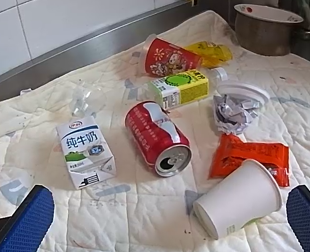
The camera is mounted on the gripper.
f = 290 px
[INFO] real distance the point at (52,120) to the point at (151,73): 22.7 cm
[INFO] camera depth of the quilted cloth at (120,249): 32.0 cm
[INFO] distance between the quilted cloth at (120,249) and the point at (274,251): 17.9 cm
[INFO] the point at (42,209) depth: 10.5 cm
[INFO] distance the point at (85,238) to the point at (207,97): 34.3 cm
